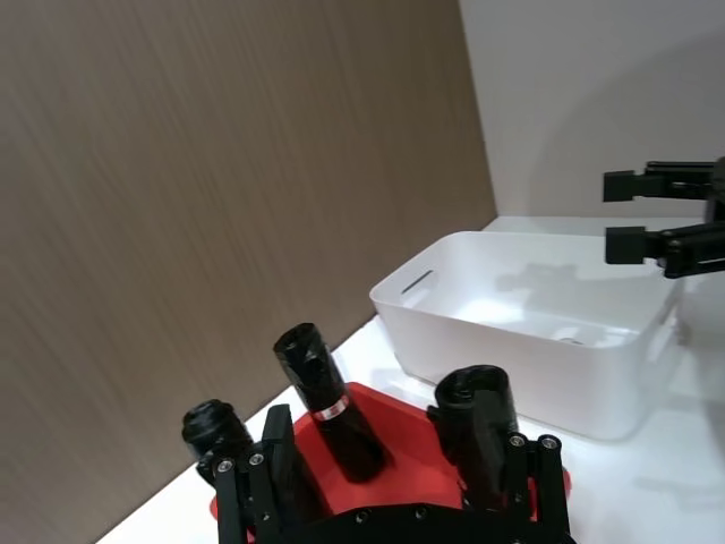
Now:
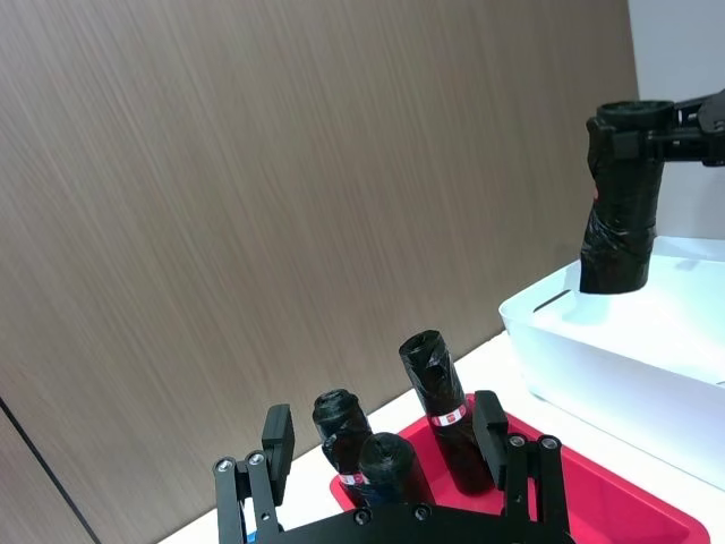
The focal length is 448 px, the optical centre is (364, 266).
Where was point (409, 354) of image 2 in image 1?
[285, 350]
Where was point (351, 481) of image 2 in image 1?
hidden
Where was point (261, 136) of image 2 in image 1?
[87, 120]
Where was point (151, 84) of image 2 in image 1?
out of view
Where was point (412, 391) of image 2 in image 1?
[291, 388]
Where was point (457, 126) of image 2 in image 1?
[313, 112]
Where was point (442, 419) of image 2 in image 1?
[325, 413]
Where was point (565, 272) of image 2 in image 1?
[427, 253]
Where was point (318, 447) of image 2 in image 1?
[193, 467]
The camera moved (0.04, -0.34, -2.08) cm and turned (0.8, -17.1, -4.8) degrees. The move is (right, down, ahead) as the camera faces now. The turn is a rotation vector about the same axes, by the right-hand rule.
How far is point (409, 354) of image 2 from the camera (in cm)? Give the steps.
In image 1: (285, 350)
Lens distortion: small
With the camera's turn undone = (285, 350) rotated by (-0.8, 17.1, 4.8) degrees = (413, 354)
Parallax in x = 413 − 409 = 4 px, too small to triangulate
Estimated depth ≈ 39.9 cm
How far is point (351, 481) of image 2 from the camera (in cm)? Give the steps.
In image 1: hidden, so can't triangulate
Estimated depth ≈ 36.9 cm
